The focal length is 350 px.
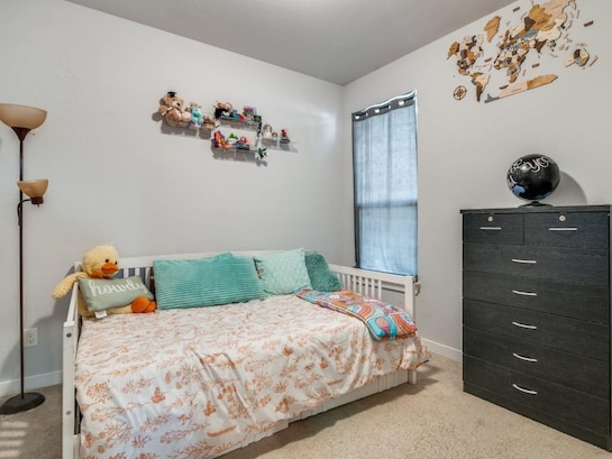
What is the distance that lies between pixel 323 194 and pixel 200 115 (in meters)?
1.36

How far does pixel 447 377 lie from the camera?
2.31 m

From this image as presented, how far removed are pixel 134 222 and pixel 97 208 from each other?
24cm

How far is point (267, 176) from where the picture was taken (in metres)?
3.16

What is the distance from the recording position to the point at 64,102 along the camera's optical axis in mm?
2353

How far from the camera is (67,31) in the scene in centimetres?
235

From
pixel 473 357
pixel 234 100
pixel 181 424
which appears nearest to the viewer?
pixel 181 424

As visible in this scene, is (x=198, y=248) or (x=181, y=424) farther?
(x=198, y=248)

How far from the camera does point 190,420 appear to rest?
1.41 meters

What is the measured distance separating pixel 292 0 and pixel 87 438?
2.48 meters

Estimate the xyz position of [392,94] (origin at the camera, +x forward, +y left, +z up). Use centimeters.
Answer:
(309, -77, 119)

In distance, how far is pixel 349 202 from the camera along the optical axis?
11.7ft

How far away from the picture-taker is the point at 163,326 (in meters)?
1.90

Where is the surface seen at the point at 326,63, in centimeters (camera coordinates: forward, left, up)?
(313, -18, 147)

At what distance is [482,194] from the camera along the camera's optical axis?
2442 millimetres

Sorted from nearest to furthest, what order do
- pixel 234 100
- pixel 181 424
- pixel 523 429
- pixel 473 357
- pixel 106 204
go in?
pixel 181 424 → pixel 523 429 → pixel 473 357 → pixel 106 204 → pixel 234 100

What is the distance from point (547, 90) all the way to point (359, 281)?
1.76 metres

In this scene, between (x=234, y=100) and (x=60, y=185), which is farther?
(x=234, y=100)

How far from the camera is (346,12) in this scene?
7.78ft

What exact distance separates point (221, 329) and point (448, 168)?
1999 mm

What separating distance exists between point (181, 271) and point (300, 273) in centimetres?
87

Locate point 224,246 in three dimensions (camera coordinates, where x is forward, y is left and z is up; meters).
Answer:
(2.93, 0.67, -0.14)

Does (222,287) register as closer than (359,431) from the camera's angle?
No
